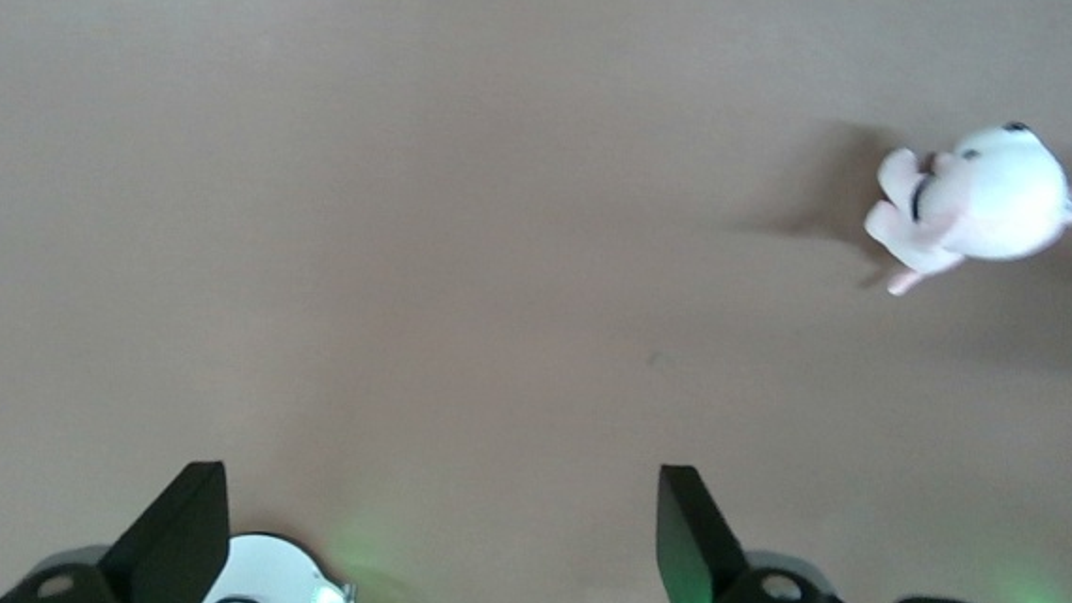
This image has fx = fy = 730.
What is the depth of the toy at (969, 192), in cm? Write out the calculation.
Actual size ~ 10.0 cm
Endpoints: (955, 147), (989, 258)
Size in pixels = sqrt((989 - 955)**2 + (258 - 147)**2) = 116 px
Depth = focal length * actual size / size in pixels = 730 * 10.0 / 116 = 62.9 cm
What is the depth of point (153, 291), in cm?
71.8
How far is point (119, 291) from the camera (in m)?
0.716
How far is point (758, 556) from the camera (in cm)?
83.5
